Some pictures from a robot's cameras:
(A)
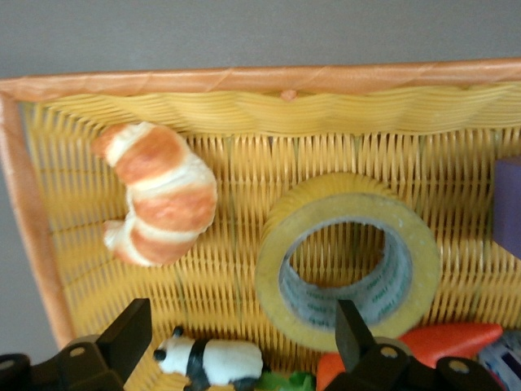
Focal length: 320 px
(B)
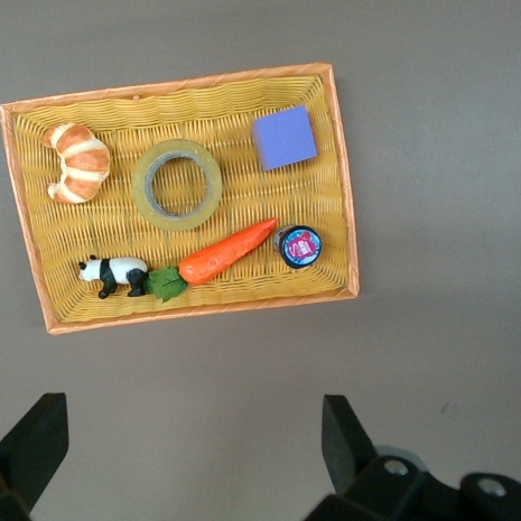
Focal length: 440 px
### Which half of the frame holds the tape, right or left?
left

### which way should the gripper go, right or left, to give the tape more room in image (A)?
left

